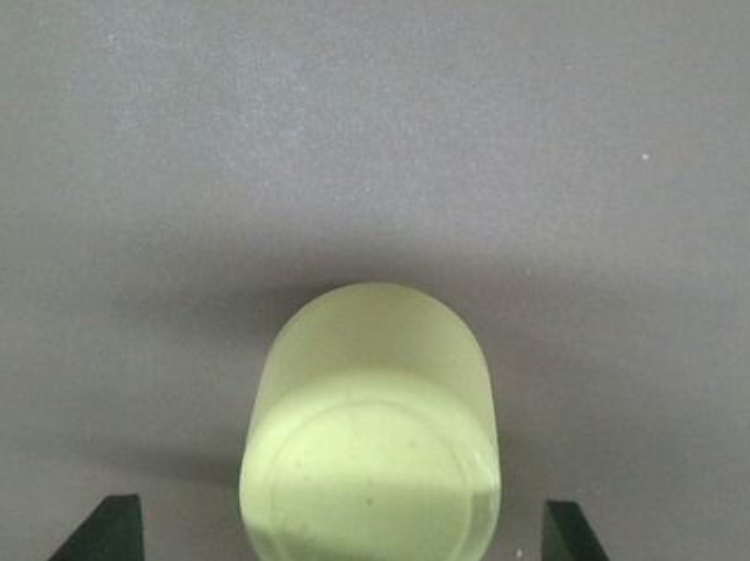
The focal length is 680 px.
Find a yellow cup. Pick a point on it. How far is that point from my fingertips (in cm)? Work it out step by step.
Where the fingertips would meet: at (348, 517), depth ≈ 16.4 cm
Yellow cup: at (372, 452), depth ≈ 14.0 cm
Ahead = object depth − fingertip depth = 14.0 − 16.4 = -2.4 cm
Right of the fingertips ≈ 0.6 cm
Down from the fingertips ≈ -2.2 cm
Straight-line distance = √(ahead² + right² + down²) = √((-2.4)² + 0.6² + (-2.2)²) = 3.3 cm
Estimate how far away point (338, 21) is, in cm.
21.1
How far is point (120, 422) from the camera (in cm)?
22.2
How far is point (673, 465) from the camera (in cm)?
22.7
